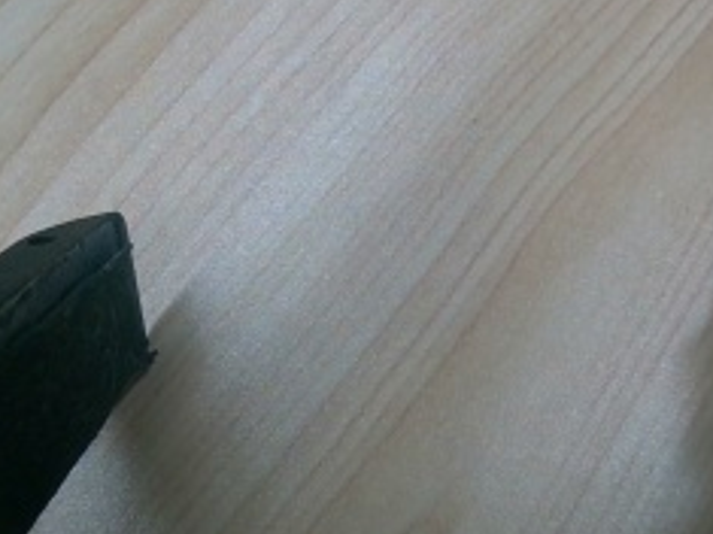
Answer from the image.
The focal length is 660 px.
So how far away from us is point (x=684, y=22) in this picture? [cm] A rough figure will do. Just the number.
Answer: 11
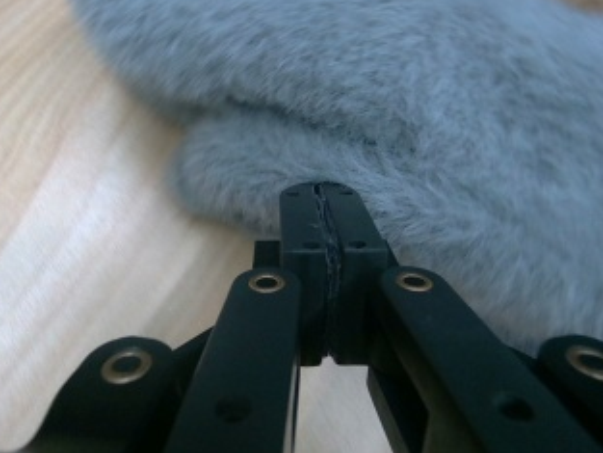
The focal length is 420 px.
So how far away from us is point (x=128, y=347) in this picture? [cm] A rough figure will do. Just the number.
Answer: 6
